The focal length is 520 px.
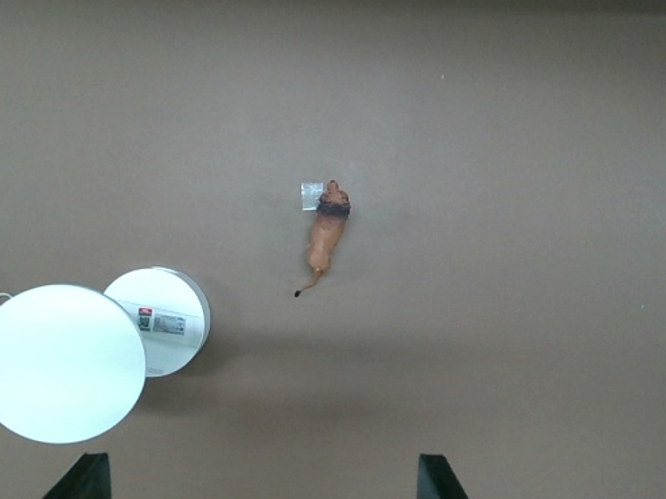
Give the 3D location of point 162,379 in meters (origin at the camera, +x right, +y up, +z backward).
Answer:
(-0.194, -0.148, -0.574)

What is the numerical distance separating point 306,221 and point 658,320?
0.42 meters

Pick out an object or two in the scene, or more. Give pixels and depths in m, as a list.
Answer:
- lion statue (324, 229): 0.529 m

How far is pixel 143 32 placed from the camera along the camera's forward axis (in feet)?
1.85

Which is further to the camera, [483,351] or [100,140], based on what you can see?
[483,351]

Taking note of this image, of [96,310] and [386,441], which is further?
[386,441]

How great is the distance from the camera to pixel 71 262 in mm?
564

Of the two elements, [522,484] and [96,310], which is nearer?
[96,310]

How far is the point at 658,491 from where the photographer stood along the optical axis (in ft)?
2.02

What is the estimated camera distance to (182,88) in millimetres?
567

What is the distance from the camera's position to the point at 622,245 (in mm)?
607

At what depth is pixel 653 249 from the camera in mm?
610

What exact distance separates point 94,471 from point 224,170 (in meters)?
0.47

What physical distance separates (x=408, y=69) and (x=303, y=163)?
0.15m

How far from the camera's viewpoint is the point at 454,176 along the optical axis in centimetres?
59.1

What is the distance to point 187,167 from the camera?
1.871 feet

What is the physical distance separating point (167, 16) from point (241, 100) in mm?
121

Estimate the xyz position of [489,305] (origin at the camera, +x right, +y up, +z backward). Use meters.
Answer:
(0.175, -0.064, -0.598)
